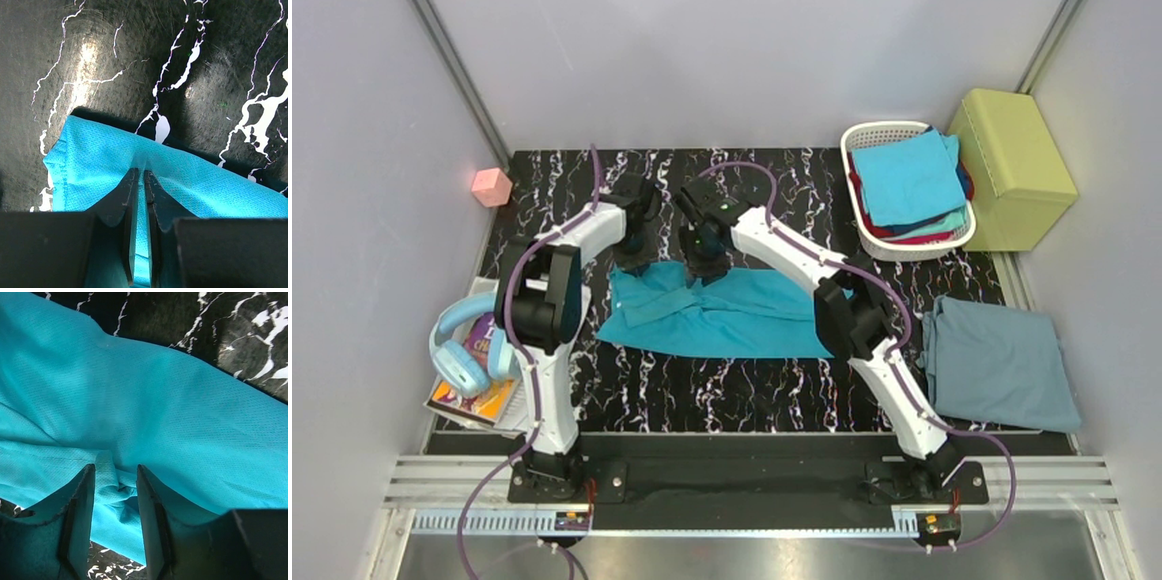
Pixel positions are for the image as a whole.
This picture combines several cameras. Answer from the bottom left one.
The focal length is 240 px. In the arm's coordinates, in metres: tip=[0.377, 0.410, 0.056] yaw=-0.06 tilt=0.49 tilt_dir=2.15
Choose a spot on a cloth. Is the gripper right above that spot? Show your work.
Cloth: at (116, 493)
Spot straight below the gripper: (125, 449)
Gap right in the picture ≈ -0.001 m
Gap up in the picture ≈ -0.026 m
Picture right, in the arm's axes = (cos(yaw), sin(yaw)) = (cos(-0.06), sin(-0.06)) = (0.998, -0.060)
Picture up, in the arm's axes = (-sin(yaw), cos(yaw)) = (0.060, 0.998)
Move = gap right · picture right + gap up · picture up = -0.001 · (0.998, -0.060) + (-0.026) · (0.060, 0.998) = (-0.003, -0.026) m
New position = tip + move = (0.377, 0.410) + (-0.003, -0.026) = (0.374, 0.384) m
Distance to move = √((-0.003)² + (-0.026)²) = 0.026 m
Lined up (within 0.02 m)? 0.026 ≥ 0.02, so no
